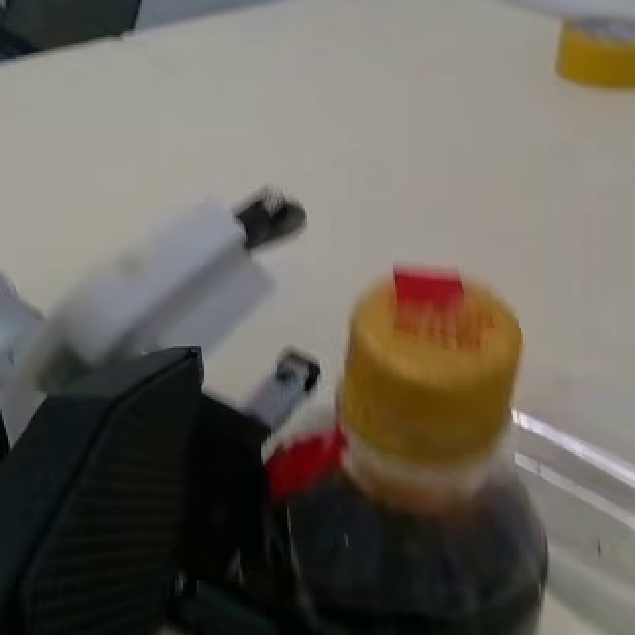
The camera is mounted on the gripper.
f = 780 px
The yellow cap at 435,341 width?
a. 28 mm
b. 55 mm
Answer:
a
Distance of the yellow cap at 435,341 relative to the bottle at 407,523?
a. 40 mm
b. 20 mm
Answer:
a
